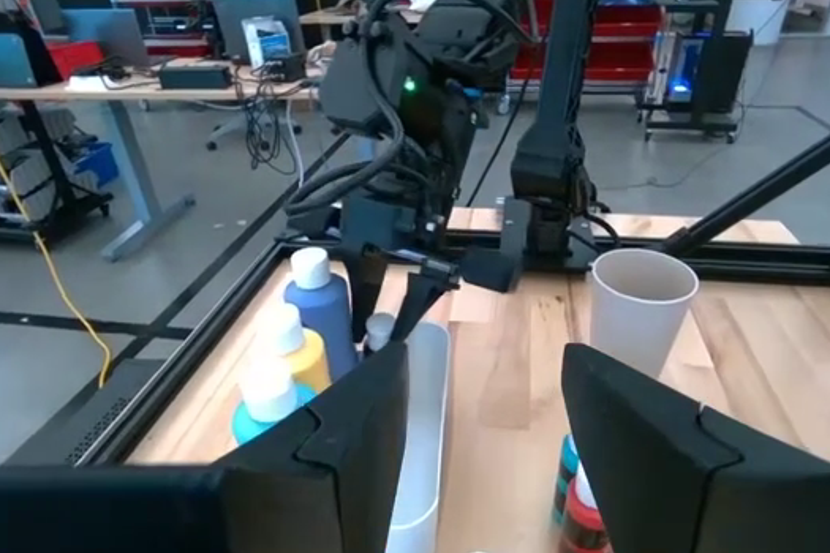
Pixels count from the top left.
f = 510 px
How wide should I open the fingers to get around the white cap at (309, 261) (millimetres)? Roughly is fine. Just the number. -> 30
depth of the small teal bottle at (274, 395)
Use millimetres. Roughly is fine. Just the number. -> 275
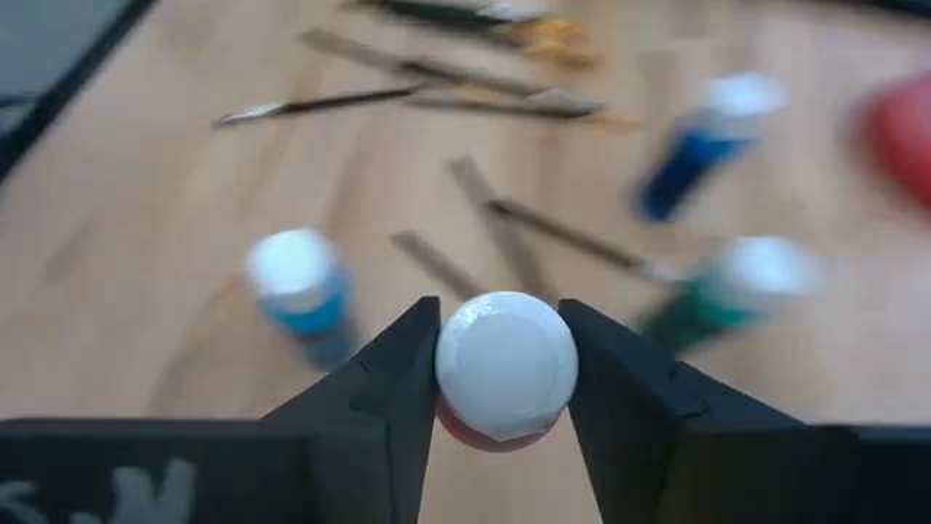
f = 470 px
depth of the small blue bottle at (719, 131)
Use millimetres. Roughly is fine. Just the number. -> 246
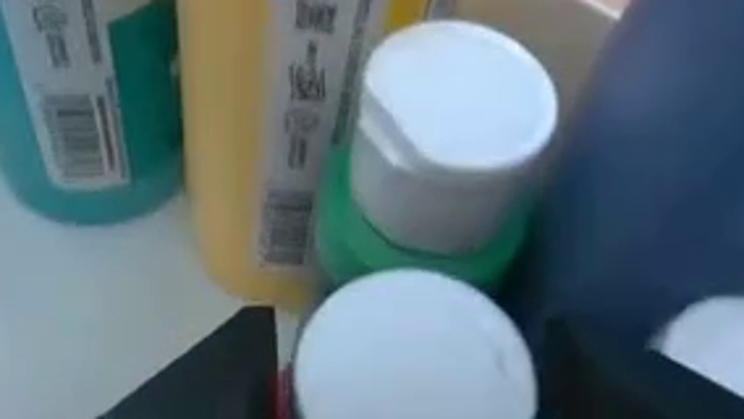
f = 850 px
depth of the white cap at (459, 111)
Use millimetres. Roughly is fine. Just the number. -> 114
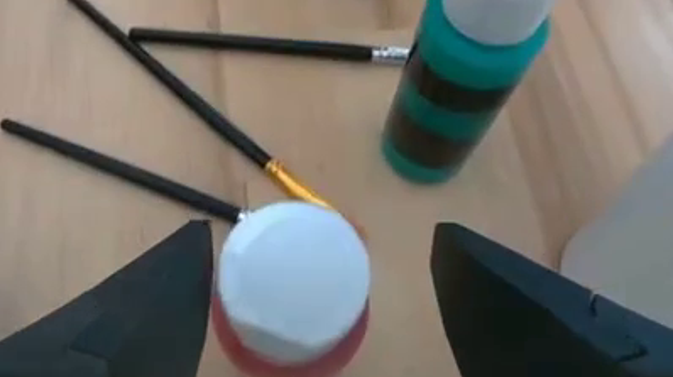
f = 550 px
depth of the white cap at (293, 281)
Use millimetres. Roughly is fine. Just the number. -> 93
